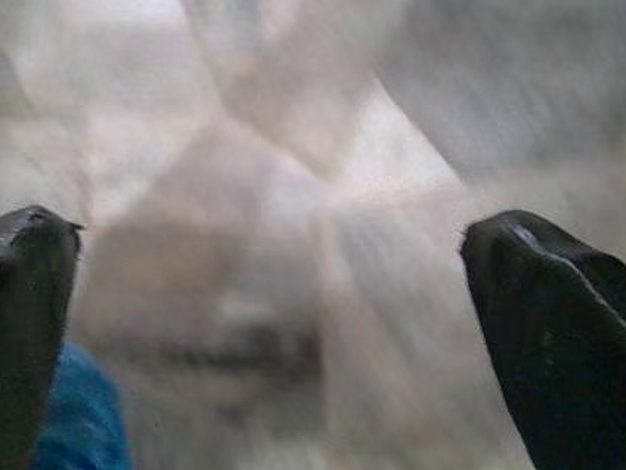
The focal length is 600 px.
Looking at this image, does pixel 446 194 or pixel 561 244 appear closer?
pixel 561 244

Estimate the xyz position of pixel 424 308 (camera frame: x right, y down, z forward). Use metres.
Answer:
(0.125, 0.082, 0.695)

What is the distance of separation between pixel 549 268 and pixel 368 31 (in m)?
0.77

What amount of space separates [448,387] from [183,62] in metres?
0.52

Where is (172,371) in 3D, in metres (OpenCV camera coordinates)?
(-0.158, 0.153, 0.664)

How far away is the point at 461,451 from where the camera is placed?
0.66 m

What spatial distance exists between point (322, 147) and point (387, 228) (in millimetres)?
130

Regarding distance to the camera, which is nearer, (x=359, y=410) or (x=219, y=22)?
(x=359, y=410)

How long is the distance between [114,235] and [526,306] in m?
0.68

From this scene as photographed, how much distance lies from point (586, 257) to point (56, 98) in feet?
2.66

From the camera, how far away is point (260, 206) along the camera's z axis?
72.3 cm

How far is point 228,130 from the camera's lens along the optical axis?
75.0 cm

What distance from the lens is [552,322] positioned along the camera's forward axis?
0.08 meters

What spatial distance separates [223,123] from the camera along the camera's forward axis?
75.4cm

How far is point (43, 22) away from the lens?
31.70 inches

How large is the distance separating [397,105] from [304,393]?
1.226 ft

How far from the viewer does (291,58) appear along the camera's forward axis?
30.80 inches

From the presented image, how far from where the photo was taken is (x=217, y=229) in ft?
2.34

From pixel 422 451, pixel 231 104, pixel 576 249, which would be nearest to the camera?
pixel 576 249

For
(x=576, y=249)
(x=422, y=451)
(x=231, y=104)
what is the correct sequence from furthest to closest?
(x=231, y=104)
(x=422, y=451)
(x=576, y=249)

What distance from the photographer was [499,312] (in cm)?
9.2

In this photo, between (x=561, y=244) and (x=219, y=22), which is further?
(x=219, y=22)

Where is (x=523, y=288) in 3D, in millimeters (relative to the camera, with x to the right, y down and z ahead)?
(29, 7, 85)
